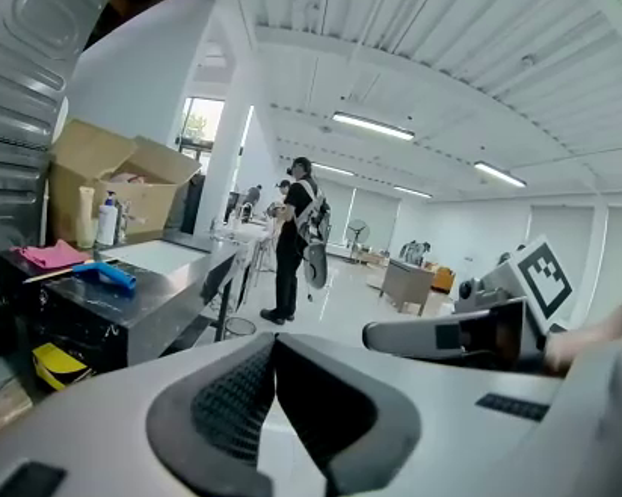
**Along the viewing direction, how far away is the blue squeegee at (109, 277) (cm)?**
about 40.8 centimeters

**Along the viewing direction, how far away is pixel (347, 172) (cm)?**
about 410.7 centimeters

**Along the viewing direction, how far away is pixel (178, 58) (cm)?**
about 110.8 centimeters

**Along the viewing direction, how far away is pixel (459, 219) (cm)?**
about 462.5 centimeters

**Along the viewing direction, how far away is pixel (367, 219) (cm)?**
about 439.1 centimeters

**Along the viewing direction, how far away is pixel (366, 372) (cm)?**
about 7.3 centimeters

